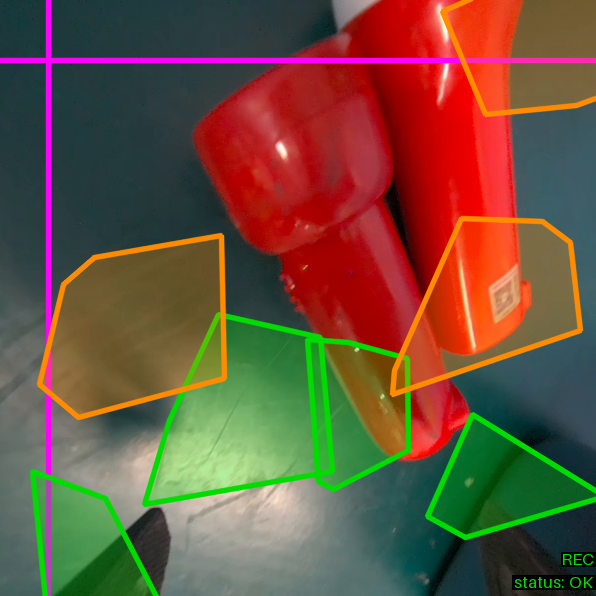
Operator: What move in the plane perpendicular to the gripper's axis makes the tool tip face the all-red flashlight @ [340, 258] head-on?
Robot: right: 0.2in and up: 2.4in
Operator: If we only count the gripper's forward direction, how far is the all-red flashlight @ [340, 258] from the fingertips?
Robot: 0.9in
